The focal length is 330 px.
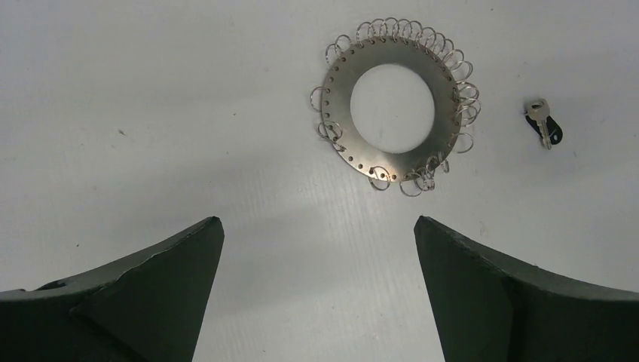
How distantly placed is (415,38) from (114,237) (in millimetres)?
304

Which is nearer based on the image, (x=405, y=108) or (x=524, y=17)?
(x=405, y=108)

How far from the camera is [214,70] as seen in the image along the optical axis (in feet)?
0.88

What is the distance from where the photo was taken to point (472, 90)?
0.31 metres

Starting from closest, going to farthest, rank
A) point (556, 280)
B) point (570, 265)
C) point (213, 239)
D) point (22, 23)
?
point (556, 280), point (213, 239), point (22, 23), point (570, 265)

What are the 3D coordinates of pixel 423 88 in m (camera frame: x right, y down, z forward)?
(0.092, -0.087, 0.298)

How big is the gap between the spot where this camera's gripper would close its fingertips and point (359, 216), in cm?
13.6

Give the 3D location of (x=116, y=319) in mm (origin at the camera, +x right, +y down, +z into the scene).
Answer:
(-47, 31, 74)

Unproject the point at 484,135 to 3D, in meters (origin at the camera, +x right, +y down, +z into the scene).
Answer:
(0.152, -0.046, 0.306)

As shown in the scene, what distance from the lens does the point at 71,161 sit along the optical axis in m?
0.25

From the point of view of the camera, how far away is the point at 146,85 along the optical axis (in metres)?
0.26

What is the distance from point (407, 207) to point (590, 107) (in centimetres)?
22.2

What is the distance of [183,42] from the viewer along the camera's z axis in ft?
0.88

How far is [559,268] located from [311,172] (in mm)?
258

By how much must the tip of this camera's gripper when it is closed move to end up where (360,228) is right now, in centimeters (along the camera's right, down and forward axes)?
(3.3, 1.9, 13.1)

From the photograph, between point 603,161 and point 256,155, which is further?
point 603,161

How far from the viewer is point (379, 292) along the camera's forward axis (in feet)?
0.92

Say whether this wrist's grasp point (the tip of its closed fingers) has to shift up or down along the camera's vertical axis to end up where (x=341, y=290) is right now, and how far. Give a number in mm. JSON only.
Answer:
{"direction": "down", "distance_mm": 71}

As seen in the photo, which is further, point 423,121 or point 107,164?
point 423,121

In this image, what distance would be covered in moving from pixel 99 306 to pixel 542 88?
0.38 metres

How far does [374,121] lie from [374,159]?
0.110 feet

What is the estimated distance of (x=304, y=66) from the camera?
28.1 centimetres

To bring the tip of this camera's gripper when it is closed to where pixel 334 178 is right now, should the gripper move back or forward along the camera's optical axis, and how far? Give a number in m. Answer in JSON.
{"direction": "forward", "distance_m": 0.130}

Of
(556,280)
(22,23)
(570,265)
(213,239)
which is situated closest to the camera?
(556,280)

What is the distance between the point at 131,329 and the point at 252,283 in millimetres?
189

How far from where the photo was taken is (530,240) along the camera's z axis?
1.014 ft

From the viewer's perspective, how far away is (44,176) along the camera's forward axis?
24.5cm
